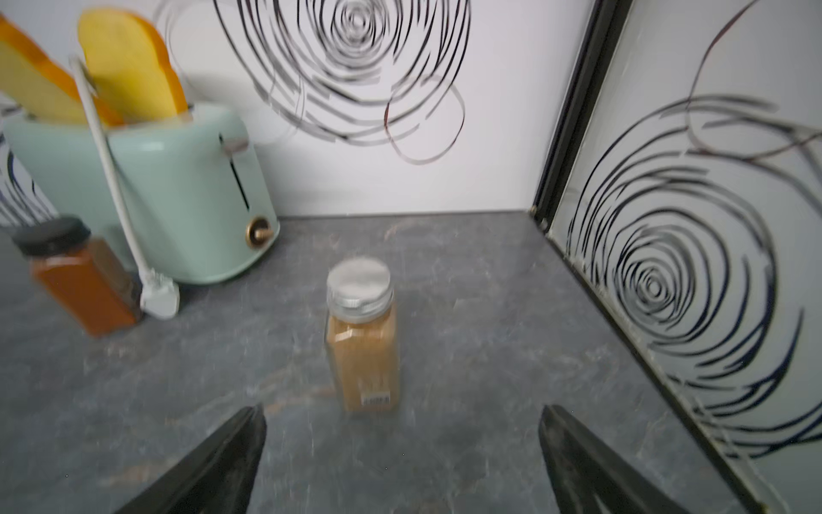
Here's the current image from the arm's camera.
### Give the along-axis distance from the fingertip plane to the silver-capped jar @ [362, 338].
79 millimetres

### In the photo, does the silver-capped jar @ [362, 338] appear to the left of the hand? Answer yes or no.
yes

